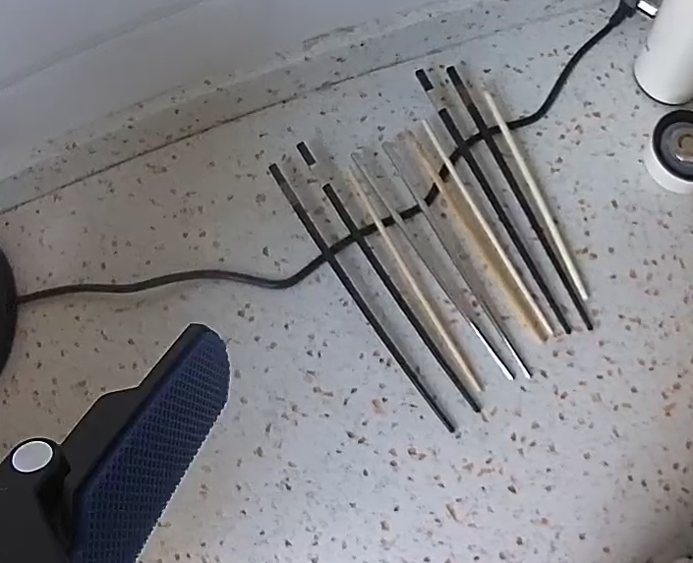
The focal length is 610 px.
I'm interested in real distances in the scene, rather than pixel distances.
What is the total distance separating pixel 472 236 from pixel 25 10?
1.172ft

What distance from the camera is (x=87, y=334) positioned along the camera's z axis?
468mm

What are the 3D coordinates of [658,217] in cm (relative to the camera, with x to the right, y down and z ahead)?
(24.2, -4.5, 42.8)

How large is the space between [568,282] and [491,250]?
0.062 metres

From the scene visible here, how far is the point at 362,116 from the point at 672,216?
0.872ft

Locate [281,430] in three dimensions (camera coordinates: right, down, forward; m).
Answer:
(-0.049, 0.108, 0.429)

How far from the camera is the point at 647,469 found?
383 millimetres

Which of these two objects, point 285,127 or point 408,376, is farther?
point 285,127

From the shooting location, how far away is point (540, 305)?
42.6 centimetres

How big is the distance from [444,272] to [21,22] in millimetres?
352

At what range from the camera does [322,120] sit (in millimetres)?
490

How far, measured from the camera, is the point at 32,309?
48.1 cm

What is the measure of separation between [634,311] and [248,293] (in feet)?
0.945

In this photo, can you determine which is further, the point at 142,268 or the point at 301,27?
the point at 142,268

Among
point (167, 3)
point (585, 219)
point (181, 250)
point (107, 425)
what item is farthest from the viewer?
point (181, 250)

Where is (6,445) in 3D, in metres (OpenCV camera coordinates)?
(-0.296, 0.151, 0.452)

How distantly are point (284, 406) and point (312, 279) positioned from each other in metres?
0.096

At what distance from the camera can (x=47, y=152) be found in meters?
0.467

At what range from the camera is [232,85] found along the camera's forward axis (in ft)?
1.514

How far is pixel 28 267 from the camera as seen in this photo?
492 mm

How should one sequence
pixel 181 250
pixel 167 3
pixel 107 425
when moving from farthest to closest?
pixel 181 250
pixel 167 3
pixel 107 425

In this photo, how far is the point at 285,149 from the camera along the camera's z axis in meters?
0.487

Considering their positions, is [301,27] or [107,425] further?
[301,27]
